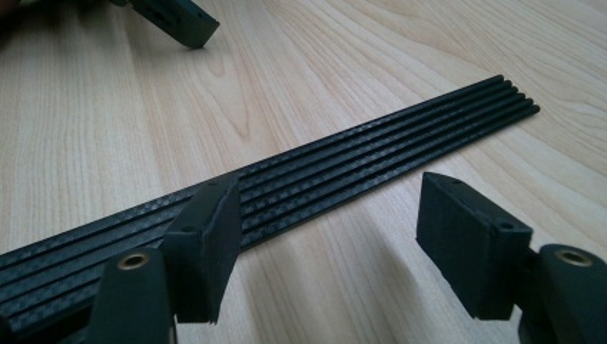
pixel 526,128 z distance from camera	14.5 cm
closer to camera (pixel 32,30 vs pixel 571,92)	pixel 571,92
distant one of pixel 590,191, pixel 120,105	pixel 120,105
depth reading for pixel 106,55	18.3 cm
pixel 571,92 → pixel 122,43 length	25.2 cm
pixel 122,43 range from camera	18.9 cm
